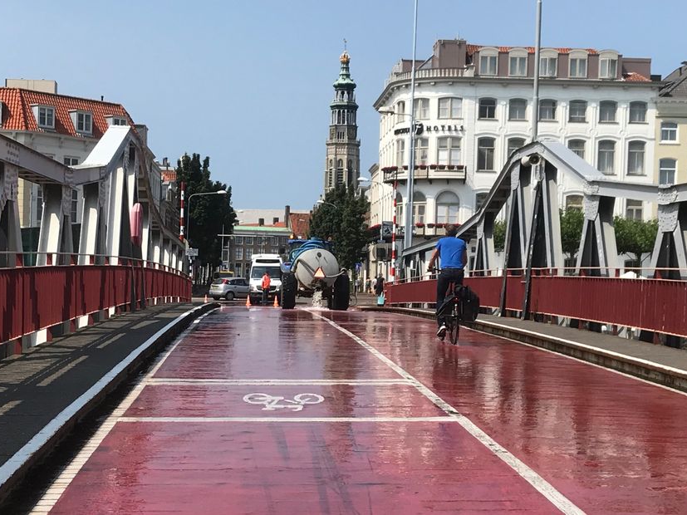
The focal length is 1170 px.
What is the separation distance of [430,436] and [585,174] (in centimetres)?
1306

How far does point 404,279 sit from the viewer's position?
4528cm

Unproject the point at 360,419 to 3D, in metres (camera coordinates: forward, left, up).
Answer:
(10.09, -0.15, -1.39)

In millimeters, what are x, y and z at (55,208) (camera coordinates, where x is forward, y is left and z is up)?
(17601, 4317, 740)

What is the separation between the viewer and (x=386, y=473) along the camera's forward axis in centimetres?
767

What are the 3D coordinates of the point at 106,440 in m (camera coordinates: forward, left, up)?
(8.88, 1.79, -1.38)

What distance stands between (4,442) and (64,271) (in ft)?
27.6

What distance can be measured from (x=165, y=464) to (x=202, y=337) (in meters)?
11.9

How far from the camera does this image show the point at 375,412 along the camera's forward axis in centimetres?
1050

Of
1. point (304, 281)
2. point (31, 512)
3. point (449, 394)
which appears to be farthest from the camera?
point (304, 281)

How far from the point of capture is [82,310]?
17820mm

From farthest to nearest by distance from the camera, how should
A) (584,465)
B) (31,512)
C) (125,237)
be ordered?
(125,237)
(584,465)
(31,512)

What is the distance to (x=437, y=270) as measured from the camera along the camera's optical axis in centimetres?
1961

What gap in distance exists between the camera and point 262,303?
61.1m

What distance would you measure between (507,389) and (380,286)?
53689mm

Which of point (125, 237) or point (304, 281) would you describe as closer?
point (125, 237)

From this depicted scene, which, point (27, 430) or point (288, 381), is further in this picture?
point (288, 381)

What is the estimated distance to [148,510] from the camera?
653 cm

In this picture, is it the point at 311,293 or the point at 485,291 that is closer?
the point at 485,291

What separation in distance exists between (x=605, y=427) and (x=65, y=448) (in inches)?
174

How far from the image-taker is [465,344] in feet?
63.2

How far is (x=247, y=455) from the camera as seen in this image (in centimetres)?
829

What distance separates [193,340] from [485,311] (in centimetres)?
1155
